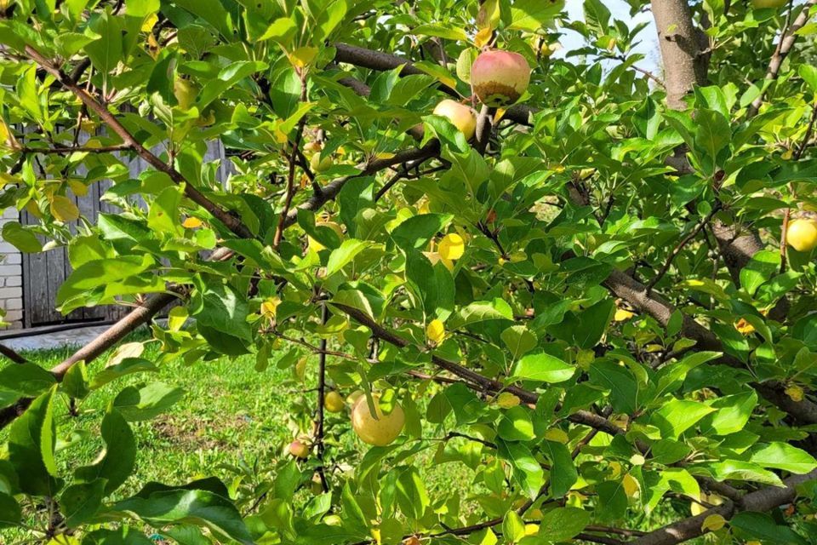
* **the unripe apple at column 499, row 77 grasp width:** 6.5 centimetres
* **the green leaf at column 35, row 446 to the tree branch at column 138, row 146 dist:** 32.1 centimetres
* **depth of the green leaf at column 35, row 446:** 76.6 centimetres
